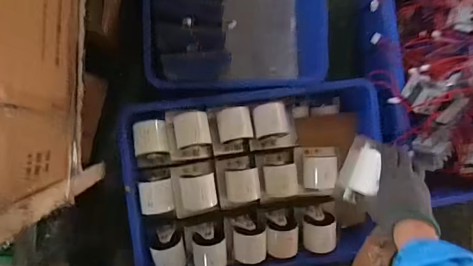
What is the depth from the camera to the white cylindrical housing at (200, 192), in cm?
83.9
